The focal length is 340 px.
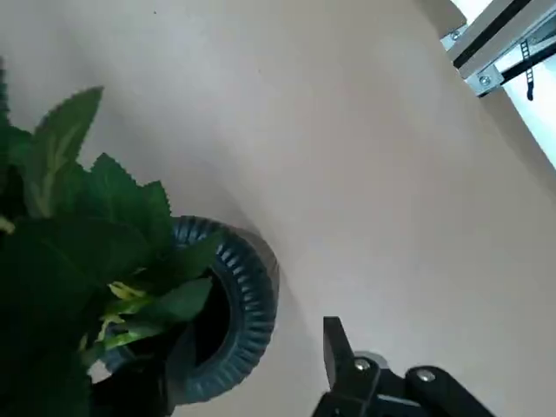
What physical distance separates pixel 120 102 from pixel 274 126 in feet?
0.570

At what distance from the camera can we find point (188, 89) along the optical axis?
0.373m

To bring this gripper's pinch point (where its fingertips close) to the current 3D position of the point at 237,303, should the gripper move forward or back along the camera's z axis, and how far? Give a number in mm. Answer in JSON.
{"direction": "forward", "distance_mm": 20}

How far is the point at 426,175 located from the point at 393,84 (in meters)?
0.107

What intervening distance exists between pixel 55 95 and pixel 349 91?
1.079 feet

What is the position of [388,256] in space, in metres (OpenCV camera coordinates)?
(0.116, 0.049, 0.355)

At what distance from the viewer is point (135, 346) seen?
148 millimetres

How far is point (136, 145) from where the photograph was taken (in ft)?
1.205

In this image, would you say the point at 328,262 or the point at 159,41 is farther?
the point at 159,41

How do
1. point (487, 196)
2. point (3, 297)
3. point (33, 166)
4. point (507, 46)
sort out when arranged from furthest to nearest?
point (487, 196), point (507, 46), point (33, 166), point (3, 297)

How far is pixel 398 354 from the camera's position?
1.132 ft

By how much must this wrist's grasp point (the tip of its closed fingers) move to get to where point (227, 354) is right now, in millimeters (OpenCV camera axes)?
(-18, 21, 18)

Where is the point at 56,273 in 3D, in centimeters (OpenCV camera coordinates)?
(-6.0, 1.7, 9.0)

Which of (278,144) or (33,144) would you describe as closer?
(33,144)

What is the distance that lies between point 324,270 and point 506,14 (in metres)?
0.280

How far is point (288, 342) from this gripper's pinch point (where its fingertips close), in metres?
0.208

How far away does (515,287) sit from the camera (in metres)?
0.352

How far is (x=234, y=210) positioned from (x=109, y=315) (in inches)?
9.85

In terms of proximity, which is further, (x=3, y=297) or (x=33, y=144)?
(x=33, y=144)

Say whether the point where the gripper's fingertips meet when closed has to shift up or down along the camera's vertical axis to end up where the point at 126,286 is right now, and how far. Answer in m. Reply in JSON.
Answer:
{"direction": "up", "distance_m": 0.027}

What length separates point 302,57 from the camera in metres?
0.376

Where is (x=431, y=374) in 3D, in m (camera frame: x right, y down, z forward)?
(0.044, 0.048, 0.097)

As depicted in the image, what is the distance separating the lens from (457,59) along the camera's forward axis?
0.360 metres

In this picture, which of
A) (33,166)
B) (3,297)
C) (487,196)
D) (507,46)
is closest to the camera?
(3,297)

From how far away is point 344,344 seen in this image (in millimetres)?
121

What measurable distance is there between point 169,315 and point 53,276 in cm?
4.7

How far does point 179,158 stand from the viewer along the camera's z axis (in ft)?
1.200
